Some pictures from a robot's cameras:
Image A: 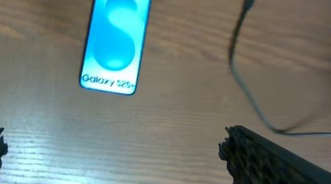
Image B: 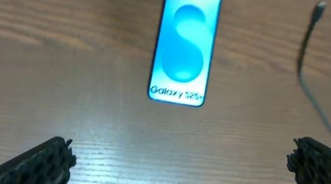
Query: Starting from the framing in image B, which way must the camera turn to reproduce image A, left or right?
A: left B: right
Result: B
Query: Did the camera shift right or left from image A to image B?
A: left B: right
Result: A
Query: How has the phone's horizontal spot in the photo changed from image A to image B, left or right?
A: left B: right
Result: B
